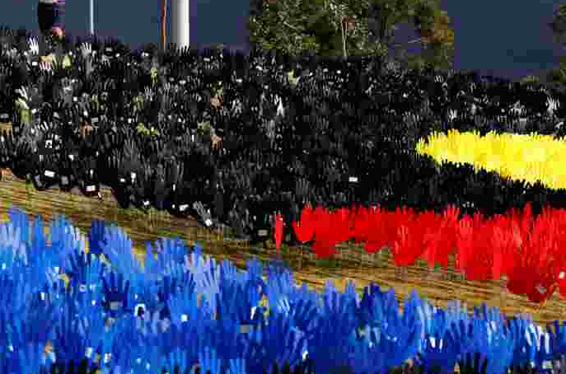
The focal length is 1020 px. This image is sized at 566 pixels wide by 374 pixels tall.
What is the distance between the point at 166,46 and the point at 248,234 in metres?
11.6

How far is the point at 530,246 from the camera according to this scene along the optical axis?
22.0 feet

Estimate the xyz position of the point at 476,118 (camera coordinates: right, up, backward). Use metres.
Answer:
(3.06, 1.09, -16.14)

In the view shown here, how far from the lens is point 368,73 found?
1836 cm

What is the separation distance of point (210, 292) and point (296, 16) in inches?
1715

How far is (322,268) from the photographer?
687 centimetres

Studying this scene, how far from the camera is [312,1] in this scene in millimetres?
46930

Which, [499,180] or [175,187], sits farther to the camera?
[499,180]

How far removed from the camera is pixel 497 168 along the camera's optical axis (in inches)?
507

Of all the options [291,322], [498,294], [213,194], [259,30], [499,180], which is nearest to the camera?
[291,322]

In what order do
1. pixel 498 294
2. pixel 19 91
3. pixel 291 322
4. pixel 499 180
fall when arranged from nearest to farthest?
pixel 291 322 < pixel 498 294 < pixel 499 180 < pixel 19 91

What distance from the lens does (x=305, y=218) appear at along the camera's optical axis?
7.02 meters

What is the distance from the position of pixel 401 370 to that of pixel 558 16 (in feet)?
153

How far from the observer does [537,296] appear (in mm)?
6213

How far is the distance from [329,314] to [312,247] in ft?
9.51

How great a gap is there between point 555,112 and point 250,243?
12583mm

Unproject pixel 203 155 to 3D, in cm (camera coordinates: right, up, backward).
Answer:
(-74, 30, -961)

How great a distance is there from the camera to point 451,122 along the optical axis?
15.6 meters

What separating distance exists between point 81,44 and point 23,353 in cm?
1322

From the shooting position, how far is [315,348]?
12.7ft

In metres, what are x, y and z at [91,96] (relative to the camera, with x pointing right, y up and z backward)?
(-2.40, 1.13, -12.87)

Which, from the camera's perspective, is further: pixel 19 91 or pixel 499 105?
pixel 499 105
